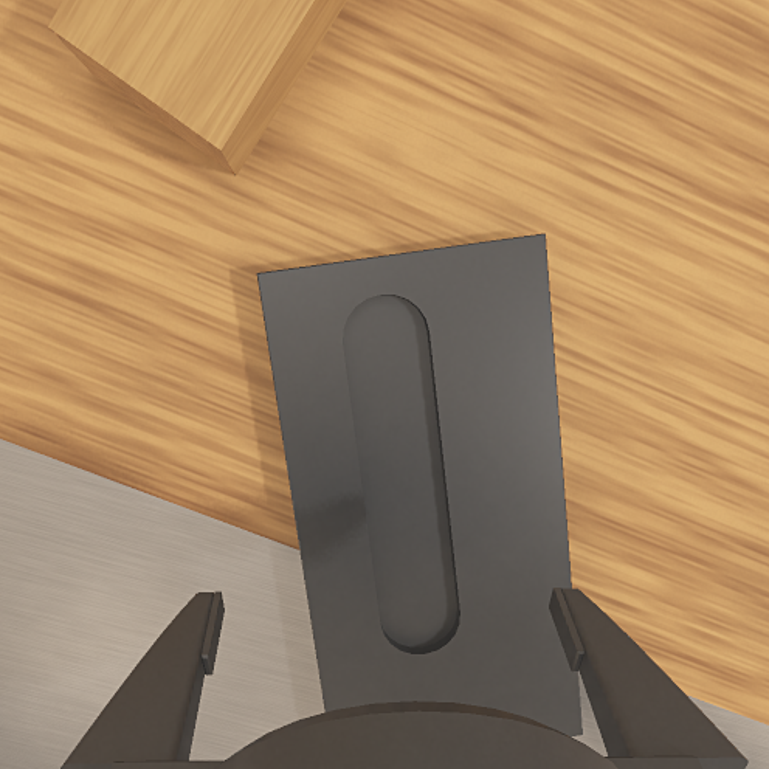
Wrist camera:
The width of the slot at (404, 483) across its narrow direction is 0.03m.
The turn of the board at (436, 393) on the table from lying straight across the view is 83°.
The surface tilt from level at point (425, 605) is 0°.
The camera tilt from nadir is 9°.
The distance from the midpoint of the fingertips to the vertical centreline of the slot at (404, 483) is 0.02m.
